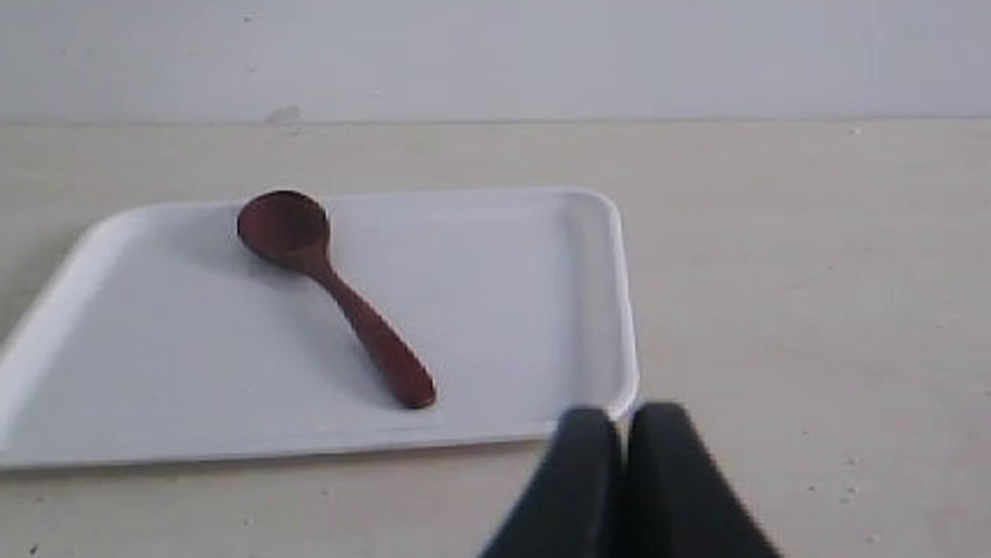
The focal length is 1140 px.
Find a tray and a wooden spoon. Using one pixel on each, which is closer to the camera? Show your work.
Tray: pixel (166, 347), depth ≈ 49.3 cm
Wooden spoon: pixel (280, 224), depth ≈ 56.7 cm
Compare the depths: 49.3 < 56.7
Closer: tray
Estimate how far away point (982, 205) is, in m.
0.598
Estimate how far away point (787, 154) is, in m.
0.653
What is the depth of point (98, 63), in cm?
68.5
